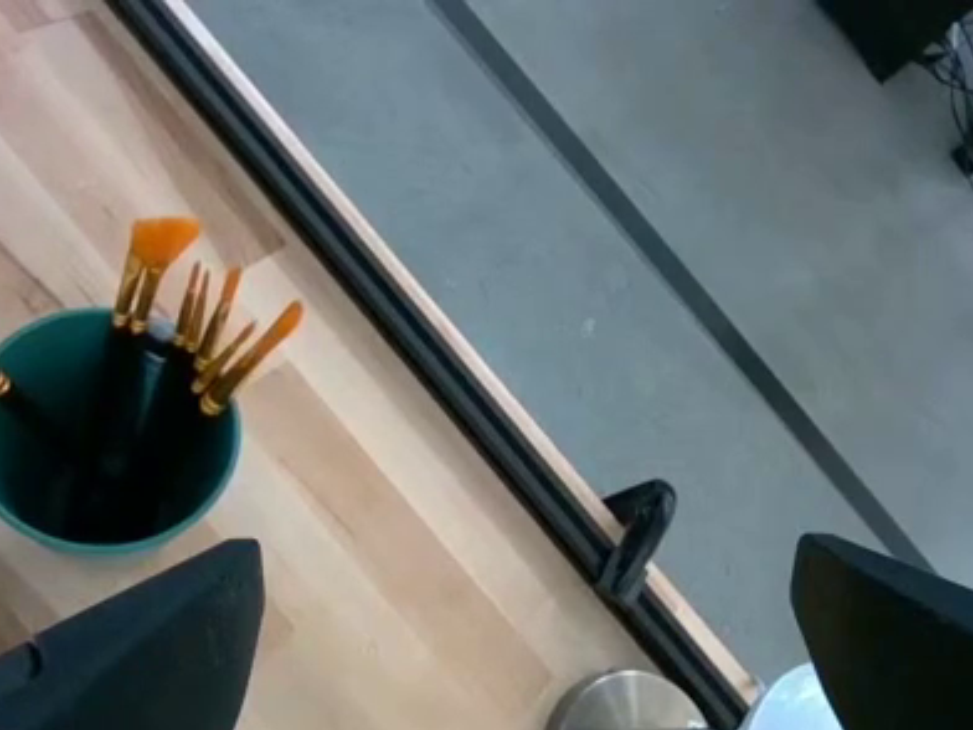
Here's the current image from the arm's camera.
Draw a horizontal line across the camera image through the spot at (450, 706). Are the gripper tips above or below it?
Above

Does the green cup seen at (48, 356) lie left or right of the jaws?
Left

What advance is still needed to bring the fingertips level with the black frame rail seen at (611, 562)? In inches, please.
12.1 in

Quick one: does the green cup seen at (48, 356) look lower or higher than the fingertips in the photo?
Higher

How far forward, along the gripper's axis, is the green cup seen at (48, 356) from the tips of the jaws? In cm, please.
17.6 cm

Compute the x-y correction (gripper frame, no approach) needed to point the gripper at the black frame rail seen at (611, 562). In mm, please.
Right by 66 mm and down by 169 mm

